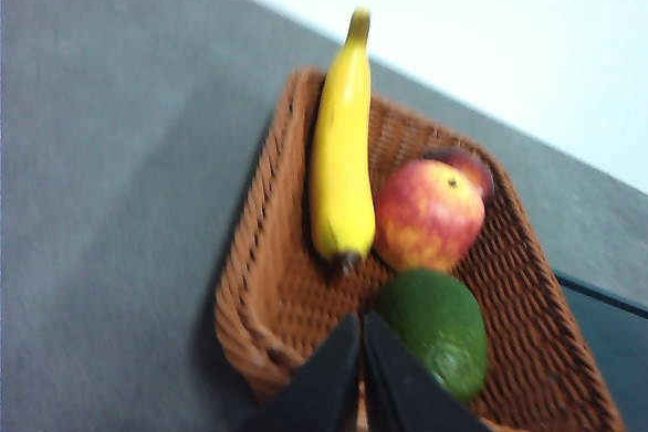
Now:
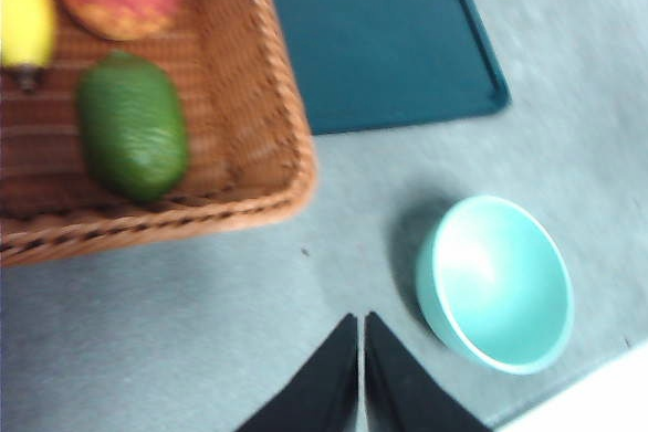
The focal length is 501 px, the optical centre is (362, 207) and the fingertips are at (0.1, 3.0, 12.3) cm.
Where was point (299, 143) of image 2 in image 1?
[609, 405]
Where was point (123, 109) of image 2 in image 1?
[441, 305]
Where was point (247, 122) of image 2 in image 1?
[522, 375]
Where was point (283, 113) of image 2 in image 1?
[583, 369]
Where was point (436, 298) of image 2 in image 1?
out of view
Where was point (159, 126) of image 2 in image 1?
[469, 340]
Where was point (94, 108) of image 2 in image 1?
[411, 297]
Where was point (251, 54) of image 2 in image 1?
[532, 309]
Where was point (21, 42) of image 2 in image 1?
[355, 231]
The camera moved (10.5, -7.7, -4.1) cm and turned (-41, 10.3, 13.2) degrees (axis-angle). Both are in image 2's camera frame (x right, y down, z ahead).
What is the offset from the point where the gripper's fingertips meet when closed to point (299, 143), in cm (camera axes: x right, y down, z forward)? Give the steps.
In image 1: (609, 405)
Lens distortion: small
With the camera's turn undone = (609, 405) rotated by (41, -10.3, -13.2) degrees = (501, -18)
Disparity in x = 501 − 299 = 202 px
Pixels from centre = 501 − 362 = 139 px
Depth = (focal length × move right − pixels from centre × move ahead) ÷ disparity = (501 × 10.5 − 139 × (-4.1)) ÷ 202 = (5260.5 − (-569.9)) ÷ 202 = 5830.4 ÷ 202 = 28.9 cm
Right of the camera = (x − centre x) × depth ÷ focal length = (299 − 362) × 28.9 ÷ 501 = -3.6 cm
Down from the camera = (y − centre y) × depth ÷ focal length = (143 − 207) × 28.9 ÷ 501 = -3.7 cm
Offset = (right, down, depth) − fingertips = (-3.6, -3.7, 28.9) − (0.1, 3.0, 12.3) = (-3.7, -6.7, 16.6) cm
Between the fingers? no
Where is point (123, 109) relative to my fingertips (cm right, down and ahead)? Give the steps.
In image 1: (441, 305)
Lens distortion: small
With the camera's turn undone = (441, 305) rotated by (41, -10.3, -13.2) degrees = (328, -91)
Disparity in x = 328 − 123 = 205 px
Pixels from centre = 328 − 362 = -34 px
Depth = (focal length × move right − pixels from centre × move ahead) ÷ disparity = (501 × 10.5 − (-34) × (-4.1)) ÷ 205 = (5260.5 − 139.4) ÷ 205 = 5121.1 ÷ 205 = 25.0 cm
Right of the camera ≈ -11.8 cm
Down from the camera ≈ -4.8 cm
Offset = (right, down, depth) − fingertips = (-11.8, -4.8, 25.0) − (0.1, 3.0, 12.3) = (-11.9, -7.8, 12.7) cm
Between the fingers? no
